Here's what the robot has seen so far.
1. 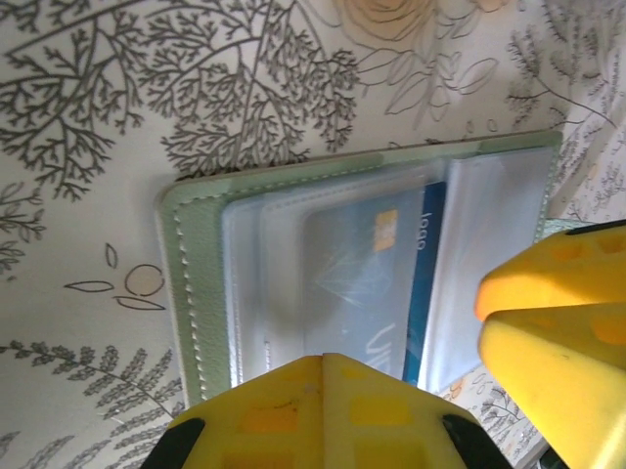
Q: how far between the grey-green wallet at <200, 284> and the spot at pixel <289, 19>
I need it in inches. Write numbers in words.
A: two inches
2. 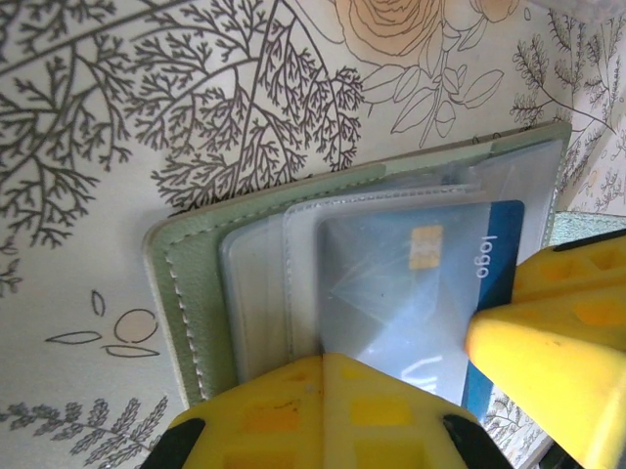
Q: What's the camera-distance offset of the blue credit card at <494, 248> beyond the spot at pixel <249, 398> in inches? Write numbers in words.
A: one inch
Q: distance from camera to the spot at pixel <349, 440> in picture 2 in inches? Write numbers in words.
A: two inches
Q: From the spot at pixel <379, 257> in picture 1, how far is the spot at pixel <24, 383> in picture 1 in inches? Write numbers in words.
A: three inches
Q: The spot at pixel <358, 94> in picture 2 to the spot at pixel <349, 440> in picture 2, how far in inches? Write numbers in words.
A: three inches
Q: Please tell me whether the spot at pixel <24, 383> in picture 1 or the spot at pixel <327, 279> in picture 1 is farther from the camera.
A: the spot at pixel <327, 279> in picture 1
